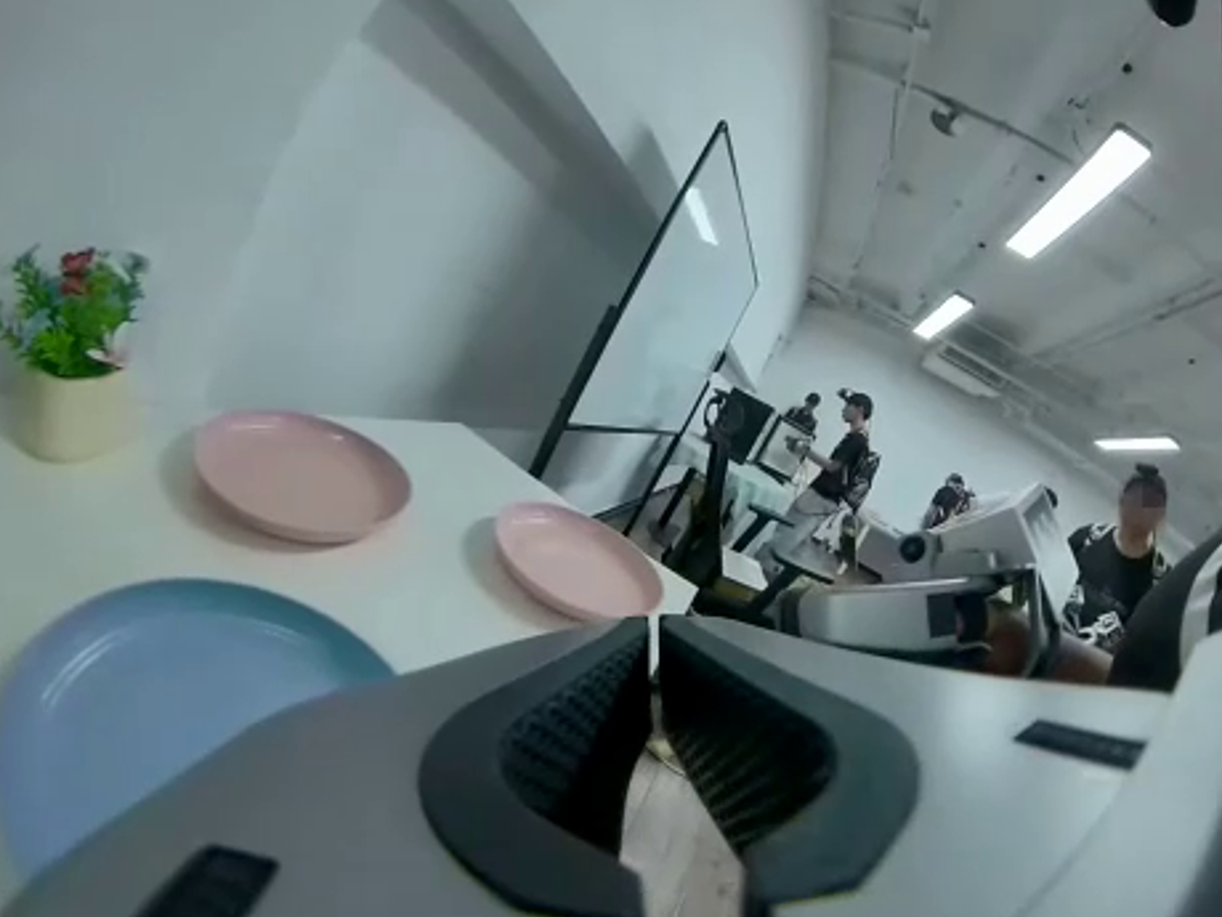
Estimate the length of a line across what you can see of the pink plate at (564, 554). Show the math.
True size ≈ 25.1 cm
Edges: (497, 525), (658, 605)
Size in the image = √((658 - 497)² + (605 - 525)²) = 180 px
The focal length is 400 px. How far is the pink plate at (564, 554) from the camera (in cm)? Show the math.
Distance from the camera = focal length · true size / size in the image = 400 · 25.1 / 180 = 55.8 cm
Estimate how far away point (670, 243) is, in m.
1.016
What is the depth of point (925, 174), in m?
2.355
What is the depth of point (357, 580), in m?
0.316
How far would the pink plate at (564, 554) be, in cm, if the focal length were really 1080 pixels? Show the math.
Distance from the camera = focal length · true size / size in the image = 1080 · 25.1 / 180 = 150.6 cm
